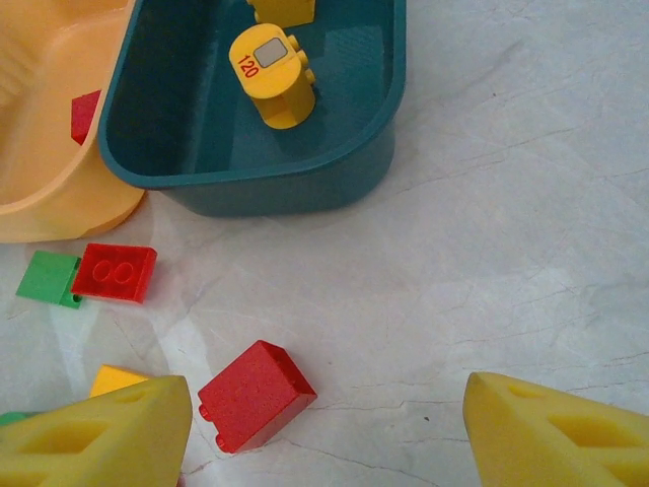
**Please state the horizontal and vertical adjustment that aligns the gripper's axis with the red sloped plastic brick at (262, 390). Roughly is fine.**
left 3 cm, down 6 cm

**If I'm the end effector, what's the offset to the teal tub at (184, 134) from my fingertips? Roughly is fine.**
left 10 cm, up 2 cm, forward 21 cm

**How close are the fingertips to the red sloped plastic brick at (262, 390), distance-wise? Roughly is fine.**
around 9 cm

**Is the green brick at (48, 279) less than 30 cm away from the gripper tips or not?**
yes

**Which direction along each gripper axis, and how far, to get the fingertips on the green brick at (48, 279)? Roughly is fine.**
left 18 cm, down 6 cm, forward 15 cm

